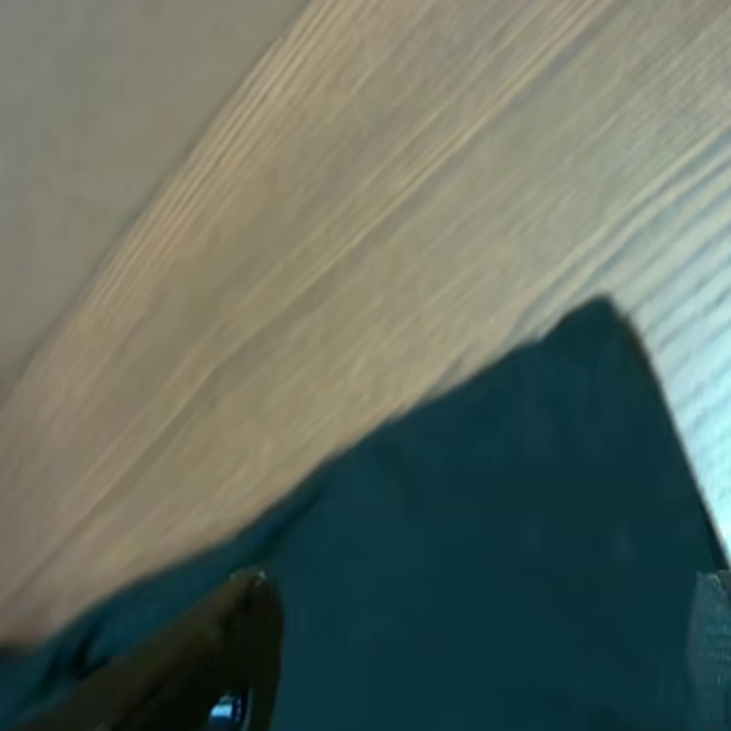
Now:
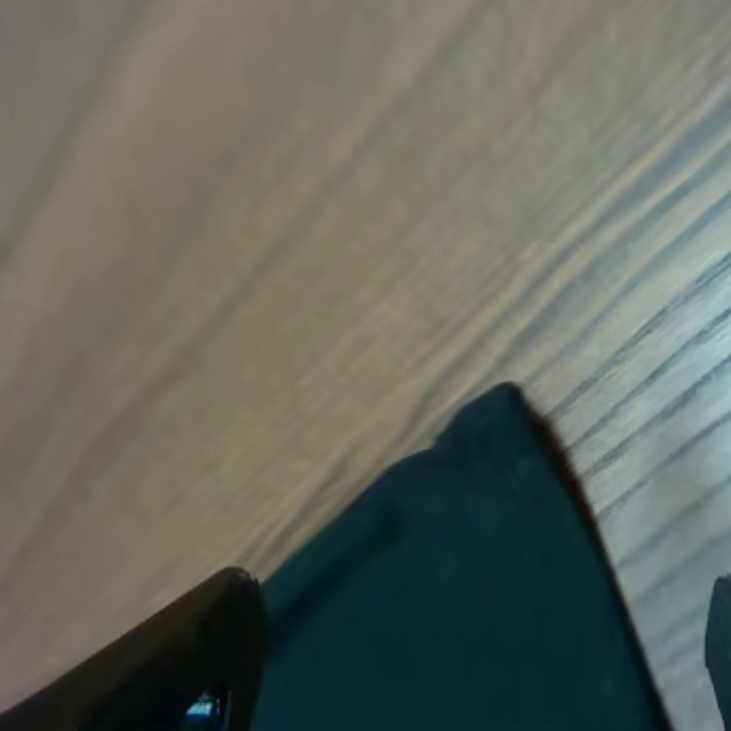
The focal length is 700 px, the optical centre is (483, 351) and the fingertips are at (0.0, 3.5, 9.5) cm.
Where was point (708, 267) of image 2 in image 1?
out of view
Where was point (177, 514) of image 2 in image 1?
[304, 414]
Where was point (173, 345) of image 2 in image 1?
[305, 282]
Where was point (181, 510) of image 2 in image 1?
[309, 411]
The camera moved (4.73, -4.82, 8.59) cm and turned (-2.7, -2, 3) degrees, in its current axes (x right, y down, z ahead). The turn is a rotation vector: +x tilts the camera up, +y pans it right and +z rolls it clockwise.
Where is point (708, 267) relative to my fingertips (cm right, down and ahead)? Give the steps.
In image 1: out of view, so can't triangulate
Depth ≈ 16.9 cm
Right of the camera = (x - centre x) · depth / focal length = (708 - 483) · 16.9 / 700 = 5.4 cm
Down from the camera = (y - centre y) · depth / focal length = (267 - 351) · 16.9 / 700 = -2.0 cm
From the fingertips = (right, down, depth) - fingertips = (5.4, -2.0, 16.9) - (0.0, 3.5, 9.5) = (5.4, -5.5, 7.4) cm
Would closing now pinch that exact spot? no
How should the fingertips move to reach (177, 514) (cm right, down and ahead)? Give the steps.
In image 1: (304, 414)
Lens distortion: small
Without the rotation = (304, 414) rotated by (2.7, 2, -3) degrees = (333, 389)
Parallax in x = 333 - 177 = 156 px
Pixels from centre = 333 - 483 = -150 px
Depth = (focal length · move right - pixels from centre · move ahead) / parallax = (700 · 4.73 - (-150) · 8.59) / 156 = (3311 - (-1288.5)) / 156 = 4599.5 / 156 = 29.5 cm
Right of the camera = (x - centre x) · depth / focal length = (177 - 483) · 29.5 / 700 = -12.9 cm
Down from the camera = (y - centre y) · depth / focal length = (514 - 351) · 29.5 / 700 = 6.9 cm
From the fingertips = (right, down, depth) - fingertips = (-12.9, 6.9, 29.5) - (0.0, 3.5, 9.5) = (-12.9, 3.4, 20.0) cm
Would closing now pinch that exact spot? no
